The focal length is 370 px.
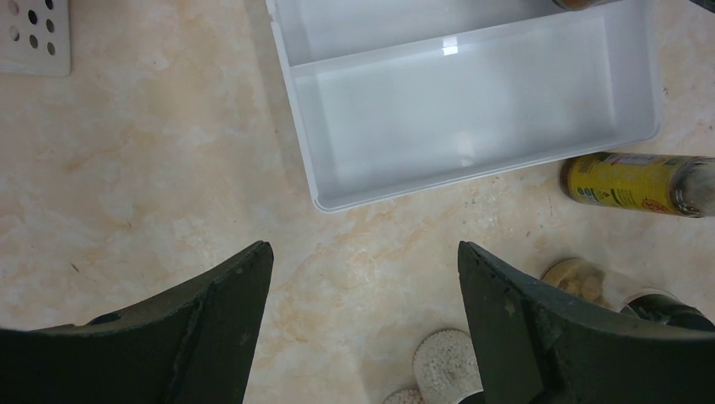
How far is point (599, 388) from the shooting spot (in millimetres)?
62

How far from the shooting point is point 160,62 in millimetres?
274

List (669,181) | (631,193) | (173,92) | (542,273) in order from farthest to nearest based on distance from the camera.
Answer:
(542,273) > (173,92) > (631,193) > (669,181)

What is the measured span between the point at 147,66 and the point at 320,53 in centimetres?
13.2

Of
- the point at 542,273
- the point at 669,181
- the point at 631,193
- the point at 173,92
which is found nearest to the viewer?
the point at 669,181

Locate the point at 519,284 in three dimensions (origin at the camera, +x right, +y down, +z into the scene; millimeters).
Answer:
(41, 22, 96)

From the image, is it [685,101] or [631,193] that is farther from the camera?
[685,101]

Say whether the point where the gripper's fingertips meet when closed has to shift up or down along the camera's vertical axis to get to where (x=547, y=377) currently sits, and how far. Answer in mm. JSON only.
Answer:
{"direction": "down", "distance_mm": 18}

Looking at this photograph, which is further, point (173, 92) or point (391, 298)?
point (391, 298)

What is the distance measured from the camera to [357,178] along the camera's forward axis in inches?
11.75

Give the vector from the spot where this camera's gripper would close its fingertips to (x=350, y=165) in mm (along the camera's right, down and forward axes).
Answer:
(-11, -49, 147)

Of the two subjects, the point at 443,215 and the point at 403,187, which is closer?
the point at 403,187

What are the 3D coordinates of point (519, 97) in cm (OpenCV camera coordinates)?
(13.0, -8.7, 30.1)

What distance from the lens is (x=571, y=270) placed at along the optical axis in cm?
30.6

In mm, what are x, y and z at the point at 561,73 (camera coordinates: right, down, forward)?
(165, -107, 302)

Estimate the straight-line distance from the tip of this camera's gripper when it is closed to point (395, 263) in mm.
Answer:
169

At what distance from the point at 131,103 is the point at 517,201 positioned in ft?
1.055

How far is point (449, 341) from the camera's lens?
306 mm

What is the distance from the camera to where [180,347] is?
0.074 meters

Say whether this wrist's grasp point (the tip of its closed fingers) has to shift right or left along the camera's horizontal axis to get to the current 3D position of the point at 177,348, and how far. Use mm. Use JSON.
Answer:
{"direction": "left", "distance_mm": 38}

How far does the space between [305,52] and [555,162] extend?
0.228 m

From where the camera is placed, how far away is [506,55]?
296 mm

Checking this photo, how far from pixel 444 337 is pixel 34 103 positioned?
37.1 centimetres

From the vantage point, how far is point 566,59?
30.0 cm

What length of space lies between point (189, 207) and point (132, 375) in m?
0.254

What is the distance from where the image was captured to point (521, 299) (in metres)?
0.089

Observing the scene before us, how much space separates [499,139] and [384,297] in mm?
166
